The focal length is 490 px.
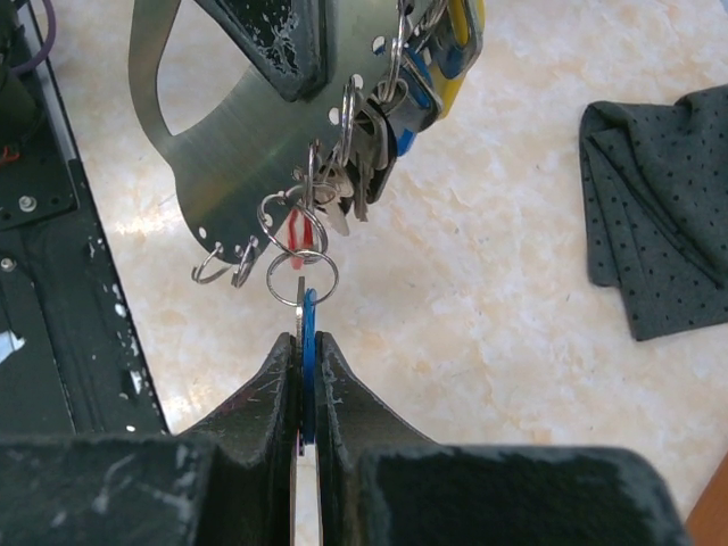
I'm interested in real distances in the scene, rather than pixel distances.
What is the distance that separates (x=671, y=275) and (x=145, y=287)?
0.462 metres

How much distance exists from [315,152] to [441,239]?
0.333m

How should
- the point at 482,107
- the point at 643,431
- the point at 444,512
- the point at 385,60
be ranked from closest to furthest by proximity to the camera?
1. the point at 444,512
2. the point at 385,60
3. the point at 643,431
4. the point at 482,107

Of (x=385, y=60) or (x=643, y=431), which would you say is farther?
(x=643, y=431)

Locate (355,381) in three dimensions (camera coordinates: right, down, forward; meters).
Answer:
(-0.002, 0.022, 0.102)

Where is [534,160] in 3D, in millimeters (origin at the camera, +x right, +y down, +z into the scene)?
(163, -108, 491)

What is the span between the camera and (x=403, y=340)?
423 mm

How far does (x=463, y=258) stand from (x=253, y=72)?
13.49 inches

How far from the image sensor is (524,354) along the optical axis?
0.438m

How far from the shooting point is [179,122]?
44.2 cm

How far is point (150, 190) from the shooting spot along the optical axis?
42.1 centimetres

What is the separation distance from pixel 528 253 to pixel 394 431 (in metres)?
0.414

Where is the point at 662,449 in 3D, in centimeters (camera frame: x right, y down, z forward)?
(25.2, 15.0, 43.6)

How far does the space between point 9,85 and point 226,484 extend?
0.450m

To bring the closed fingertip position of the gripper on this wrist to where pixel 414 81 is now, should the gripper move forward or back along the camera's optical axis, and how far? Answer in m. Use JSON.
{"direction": "back", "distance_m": 0.030}

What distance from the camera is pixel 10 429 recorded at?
347 mm

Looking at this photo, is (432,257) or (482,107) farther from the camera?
(482,107)

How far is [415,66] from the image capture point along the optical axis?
0.377 ft

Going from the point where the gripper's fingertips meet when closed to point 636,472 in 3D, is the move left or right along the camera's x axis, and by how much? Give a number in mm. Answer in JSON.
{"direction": "right", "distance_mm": 35}

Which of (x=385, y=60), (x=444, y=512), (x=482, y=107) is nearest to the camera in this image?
(x=444, y=512)

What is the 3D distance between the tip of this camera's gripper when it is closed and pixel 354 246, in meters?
0.293

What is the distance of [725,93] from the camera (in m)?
0.486

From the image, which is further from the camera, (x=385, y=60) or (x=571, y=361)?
(x=571, y=361)

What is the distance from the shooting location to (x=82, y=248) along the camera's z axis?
39.6 cm

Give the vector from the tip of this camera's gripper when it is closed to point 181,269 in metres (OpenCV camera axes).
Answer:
(-0.139, -0.025, 0.260)

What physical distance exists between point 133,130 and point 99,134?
31mm

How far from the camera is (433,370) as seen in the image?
16.56 inches
